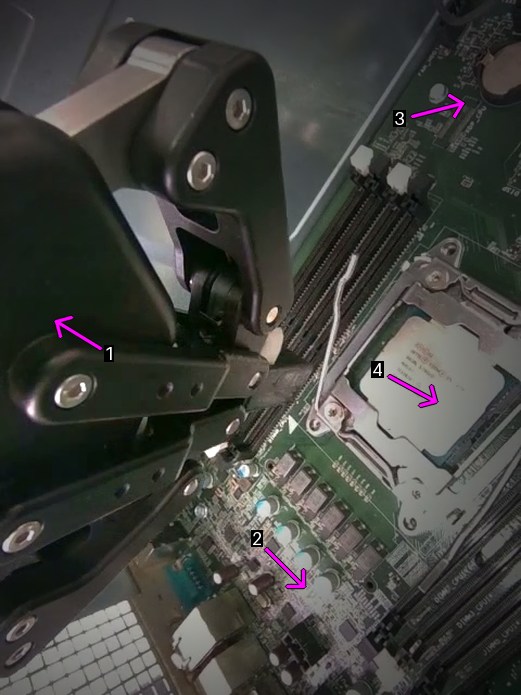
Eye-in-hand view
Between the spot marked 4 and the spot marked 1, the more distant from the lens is the spot marked 4.
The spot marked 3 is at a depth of 17.7 cm.
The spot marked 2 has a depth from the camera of 19.3 cm.
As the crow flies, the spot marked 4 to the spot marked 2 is 10.5 cm.
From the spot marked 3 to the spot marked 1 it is 18.8 cm.
